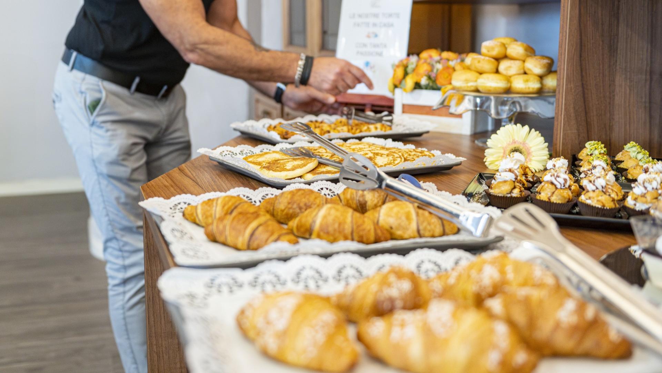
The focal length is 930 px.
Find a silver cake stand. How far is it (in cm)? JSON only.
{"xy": [498, 105], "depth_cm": 177.2}
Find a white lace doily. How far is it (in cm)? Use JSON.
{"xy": [224, 255], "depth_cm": 100.4}
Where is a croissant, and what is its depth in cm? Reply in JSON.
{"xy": [557, 323], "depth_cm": 79.9}
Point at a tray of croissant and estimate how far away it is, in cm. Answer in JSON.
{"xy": [301, 223], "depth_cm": 106.2}
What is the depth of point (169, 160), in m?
2.242
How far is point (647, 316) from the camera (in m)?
0.795
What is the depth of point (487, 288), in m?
0.855
